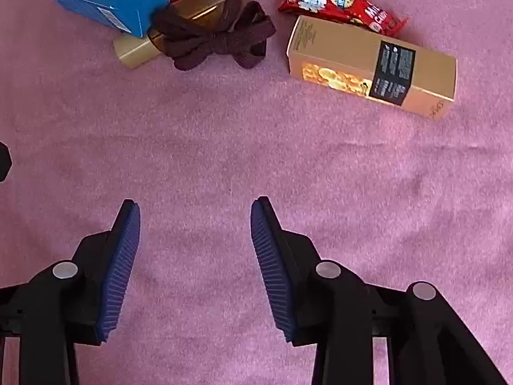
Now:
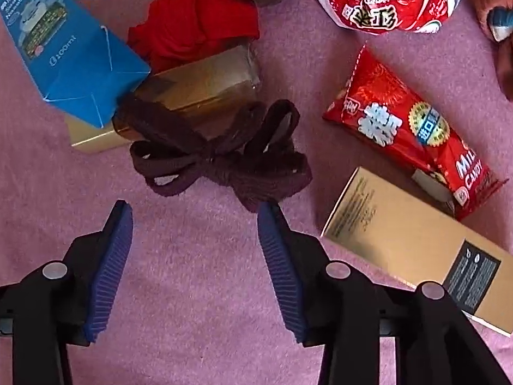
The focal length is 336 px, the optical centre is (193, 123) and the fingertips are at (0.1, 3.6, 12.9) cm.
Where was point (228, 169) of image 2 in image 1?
[225, 34]
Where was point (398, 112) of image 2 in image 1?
out of view
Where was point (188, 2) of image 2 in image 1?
out of view
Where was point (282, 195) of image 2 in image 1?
[259, 40]
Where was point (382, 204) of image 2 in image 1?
[319, 29]
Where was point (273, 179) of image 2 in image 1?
[252, 29]
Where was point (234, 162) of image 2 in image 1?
[229, 33]
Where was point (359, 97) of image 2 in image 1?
out of view
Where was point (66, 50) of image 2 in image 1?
out of view
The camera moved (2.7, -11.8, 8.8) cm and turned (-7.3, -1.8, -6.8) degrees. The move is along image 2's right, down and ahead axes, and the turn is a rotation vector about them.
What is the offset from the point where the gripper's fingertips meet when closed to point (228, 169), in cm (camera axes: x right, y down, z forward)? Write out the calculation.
Match in image 1: (225, 34)
Lens distortion: small
Corrected for the turn = (225, 34) rotated by (7.3, 1.8, 6.8) degrees = (251, -9)
Shift in y = -9 - 169 = -178 px
Pixels from centre = -9 - 123 = -132 px
Depth = (focal length * move down - pixels from centre * move ahead) / shift = (336 * (-11.8) - (-132) * 8.8) / (-178) = (-3964.8 - (-1161.6)) / (-178) = -2803.2 / (-178) = 15.7 cm
Right of the camera = (x - centre x) * depth / focal length = (228 - 193) * 15.7 / 336 = 1.6 cm
Down from the camera = (y - centre y) * depth / focal length = (169 - 123) * 15.7 / 336 = 2.1 cm
Offset = (right, down, depth) - fingertips = (1.6, 2.1, 15.7) - (0.1, 3.6, 12.9) = (1.5, -1.5, 2.8) cm
Would the fingertips close on that exact spot? no
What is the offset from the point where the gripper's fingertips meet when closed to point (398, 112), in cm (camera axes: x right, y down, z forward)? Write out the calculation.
Match in image 1: out of view, so can't triangulate
Estimated depth: about 14.4 cm
Right of the camera: about 10.2 cm
Down from the camera: about -0.5 cm
Offset = (right, down, depth) - fingertips = (10.2, -0.5, 14.4) - (0.1, 3.6, 12.9) = (10.1, -4.1, 1.5) cm
Would the fingertips close on that exact spot? no
